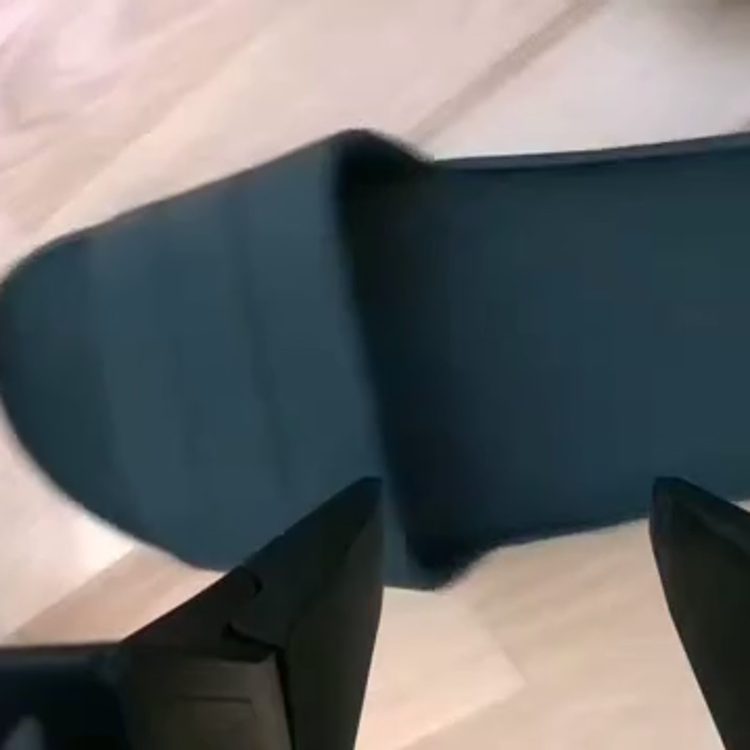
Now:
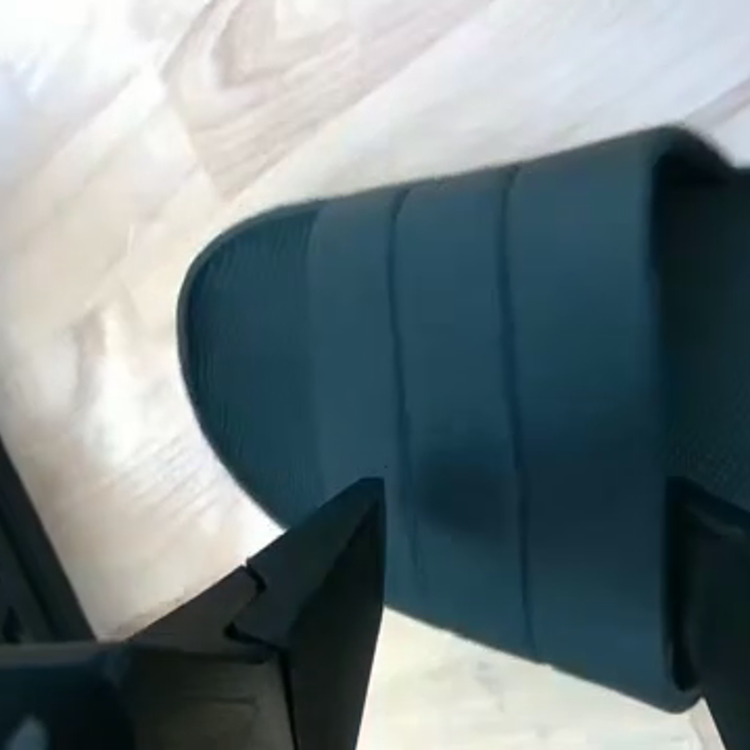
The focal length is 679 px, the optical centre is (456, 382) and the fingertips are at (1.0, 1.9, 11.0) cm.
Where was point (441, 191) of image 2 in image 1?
[185, 203]
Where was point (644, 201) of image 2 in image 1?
[331, 196]
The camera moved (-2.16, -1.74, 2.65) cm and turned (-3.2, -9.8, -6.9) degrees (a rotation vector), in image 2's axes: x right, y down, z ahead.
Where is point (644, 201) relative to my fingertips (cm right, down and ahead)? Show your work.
Same point in image 1: (331, 196)
Lens distortion: small
Corrected for the turn = (331, 196) rotated by (3.2, 9.8, 6.9) degrees = (473, 151)
Disparity in x = 473 - 644 = -171 px
Pixels from centre = 473 - 456 = 17 px
Depth = (focal length * move right - pixels from centre * move ahead) / disparity = (679 * (-2.16) - 17 * 2.65) / (-171) = (-1466.64 - 45.05) / (-171) = -1511.69 / (-171) = 8.8 cm
Right of the camera = (x - centre x) * depth / focal length = (644 - 456) * 8.8 / 679 = 2.4 cm
Down from the camera = (y - centre y) * depth / focal length = (201 - 382) * 8.8 / 679 = -2.3 cm
From the fingertips = (right, down, depth) - fingertips = (2.4, -2.3, 8.8) - (1.0, 1.9, 11.0) = (1.4, -4.2, -2.2) cm
Between the fingers? no
